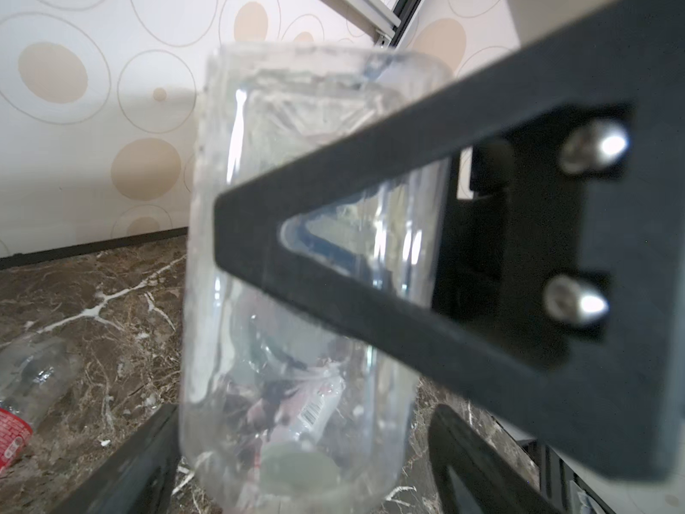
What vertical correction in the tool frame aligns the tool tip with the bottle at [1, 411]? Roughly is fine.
Down by 11 cm.
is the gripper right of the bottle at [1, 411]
Yes.
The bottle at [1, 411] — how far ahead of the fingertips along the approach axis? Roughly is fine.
9 cm.
